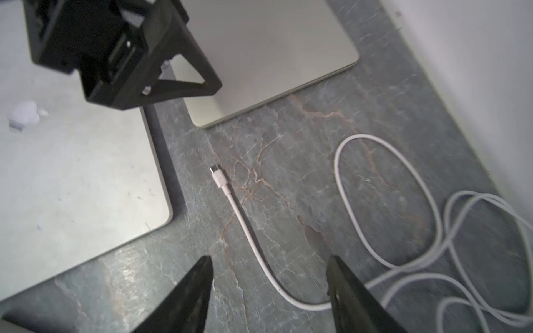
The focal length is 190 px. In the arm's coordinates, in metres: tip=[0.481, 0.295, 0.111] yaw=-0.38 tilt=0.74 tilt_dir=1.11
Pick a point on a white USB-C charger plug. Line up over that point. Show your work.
White USB-C charger plug: pixel (220, 178)
Going straight down, the gripper lands at: (261, 244)
Offset right in the image ≈ -0.044 m
Offset up in the image ≈ 0.061 m
Image right, in the arm's axes = (cos(yaw), sin(yaw)) = (cos(-0.38), sin(-0.38)) = (0.929, -0.371)
Image up, in the arm's axes = (-sin(yaw), cos(yaw)) = (0.371, 0.929)
Move = offset right × image right + offset up × image up = -0.044 × (0.929, -0.371) + 0.061 × (0.371, 0.929) = (-0.018, 0.073) m
Goal = tip + move = (0.481, 0.295) + (-0.018, 0.073) = (0.463, 0.368) m
Length of the move = √((-0.018)² + 0.073²) = 0.075 m
Lined up to begin with (within 0.02 m)? 0.075 ≥ 0.02, so no
